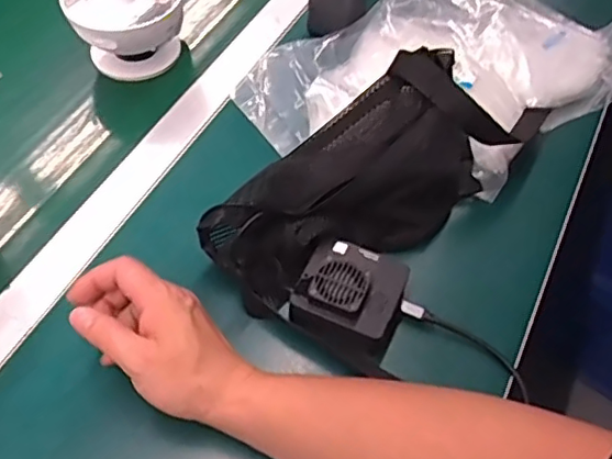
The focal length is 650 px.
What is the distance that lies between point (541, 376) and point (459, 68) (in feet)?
2.520

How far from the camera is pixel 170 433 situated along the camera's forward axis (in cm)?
46.7

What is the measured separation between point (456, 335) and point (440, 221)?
11.3 cm

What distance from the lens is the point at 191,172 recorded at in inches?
23.56

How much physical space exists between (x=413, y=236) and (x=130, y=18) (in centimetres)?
33.5

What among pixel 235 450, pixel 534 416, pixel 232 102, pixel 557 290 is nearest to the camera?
pixel 534 416

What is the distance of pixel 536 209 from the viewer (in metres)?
0.570

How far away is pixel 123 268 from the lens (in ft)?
1.450

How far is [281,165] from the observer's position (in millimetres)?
536

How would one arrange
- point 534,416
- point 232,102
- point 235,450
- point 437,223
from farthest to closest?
point 232,102 → point 437,223 → point 235,450 → point 534,416

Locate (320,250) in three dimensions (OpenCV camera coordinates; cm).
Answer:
(1.1, 1.7, 51.8)

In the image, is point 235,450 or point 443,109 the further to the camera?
point 443,109

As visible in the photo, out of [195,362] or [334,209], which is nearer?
[195,362]

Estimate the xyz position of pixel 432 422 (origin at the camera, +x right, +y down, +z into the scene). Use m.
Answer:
(0.079, 0.120, 0.404)

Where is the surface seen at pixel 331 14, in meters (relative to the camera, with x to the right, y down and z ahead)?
(0.026, -0.218, 0.658)

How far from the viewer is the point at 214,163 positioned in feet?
1.975

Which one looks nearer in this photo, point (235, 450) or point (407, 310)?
point (235, 450)

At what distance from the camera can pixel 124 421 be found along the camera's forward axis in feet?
1.553

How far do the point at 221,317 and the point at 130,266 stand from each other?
4.49 inches

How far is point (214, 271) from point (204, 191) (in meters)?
0.088

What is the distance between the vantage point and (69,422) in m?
0.472

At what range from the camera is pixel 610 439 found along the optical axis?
14.88 inches

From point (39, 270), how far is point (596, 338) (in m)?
0.908
